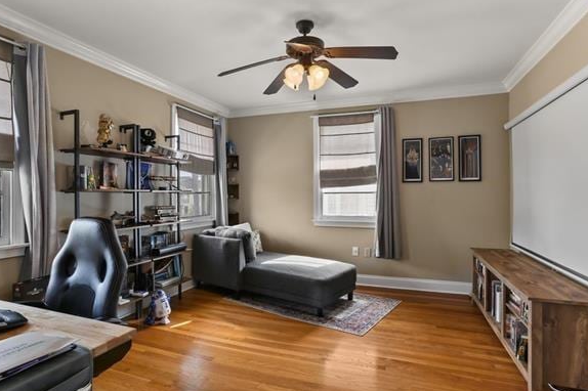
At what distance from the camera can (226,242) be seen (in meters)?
4.07

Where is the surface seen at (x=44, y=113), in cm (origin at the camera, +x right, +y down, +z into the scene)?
(-189, -62, 261)

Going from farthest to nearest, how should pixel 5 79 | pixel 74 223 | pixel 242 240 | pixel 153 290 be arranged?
pixel 242 240
pixel 153 290
pixel 5 79
pixel 74 223

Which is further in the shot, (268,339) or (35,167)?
(268,339)

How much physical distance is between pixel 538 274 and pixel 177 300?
3.49 meters

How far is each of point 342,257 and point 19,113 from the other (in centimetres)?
379

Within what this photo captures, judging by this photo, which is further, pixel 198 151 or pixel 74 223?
pixel 198 151

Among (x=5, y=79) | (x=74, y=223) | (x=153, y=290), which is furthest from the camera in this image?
(x=153, y=290)

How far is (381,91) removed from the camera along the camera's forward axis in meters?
4.43

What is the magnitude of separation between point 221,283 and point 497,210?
3.35m

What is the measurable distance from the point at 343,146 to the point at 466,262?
82.8 inches

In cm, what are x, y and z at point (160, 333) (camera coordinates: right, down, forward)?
(-119, 123, 309)

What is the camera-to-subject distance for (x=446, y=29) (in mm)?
2777

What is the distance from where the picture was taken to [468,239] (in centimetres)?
428

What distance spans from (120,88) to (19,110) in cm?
109

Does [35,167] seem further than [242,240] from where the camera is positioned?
No

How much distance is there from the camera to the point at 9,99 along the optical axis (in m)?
2.47

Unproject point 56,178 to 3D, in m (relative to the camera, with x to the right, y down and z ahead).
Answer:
(-1.96, -0.14, 2.86)

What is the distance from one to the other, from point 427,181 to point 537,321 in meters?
2.47

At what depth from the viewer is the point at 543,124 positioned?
3.03 m

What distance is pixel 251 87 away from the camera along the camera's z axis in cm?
422

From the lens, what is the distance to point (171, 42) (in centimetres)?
297

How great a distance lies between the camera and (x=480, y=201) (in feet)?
13.9
